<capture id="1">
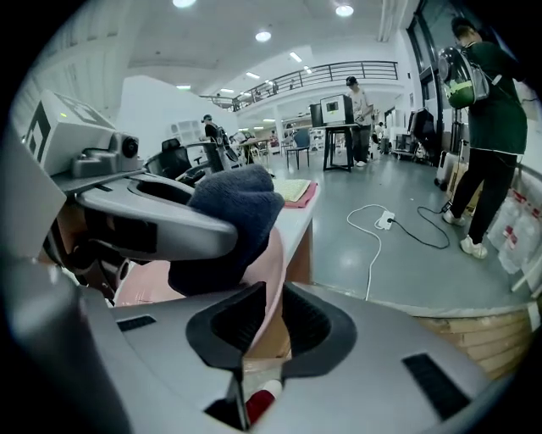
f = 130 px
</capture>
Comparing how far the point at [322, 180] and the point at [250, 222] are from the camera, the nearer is the point at [250, 222].
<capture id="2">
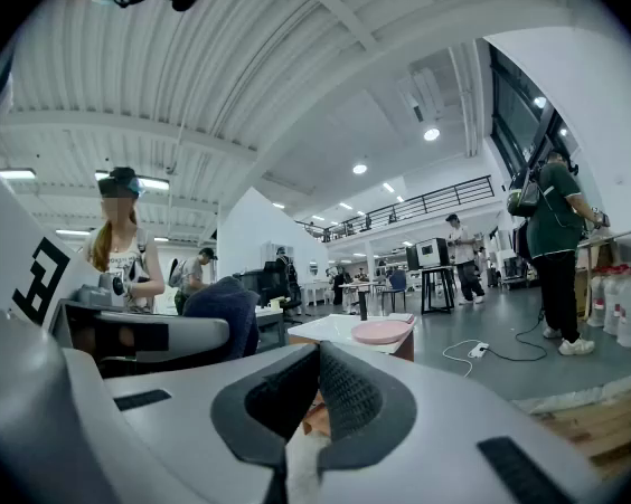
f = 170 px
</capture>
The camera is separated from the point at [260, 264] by 383.1 centimeters.
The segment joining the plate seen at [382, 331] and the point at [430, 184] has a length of 649.6 centimeters.
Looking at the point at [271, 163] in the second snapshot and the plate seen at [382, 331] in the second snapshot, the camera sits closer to the plate seen at [382, 331] in the second snapshot.
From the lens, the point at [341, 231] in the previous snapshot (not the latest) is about 85.6 centimeters away.
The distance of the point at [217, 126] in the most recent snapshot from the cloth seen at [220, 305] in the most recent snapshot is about 251.7 centimeters.
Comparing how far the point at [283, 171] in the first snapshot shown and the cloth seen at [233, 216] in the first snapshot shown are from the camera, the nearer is the cloth seen at [233, 216] in the first snapshot shown.
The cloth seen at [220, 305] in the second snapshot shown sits 13.9 centimeters from the camera.
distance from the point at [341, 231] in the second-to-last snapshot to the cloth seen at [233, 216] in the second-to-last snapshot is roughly 92.5 centimeters
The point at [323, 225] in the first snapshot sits 95.5 centimeters from the camera.
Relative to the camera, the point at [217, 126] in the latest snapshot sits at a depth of 170.0 centimeters.
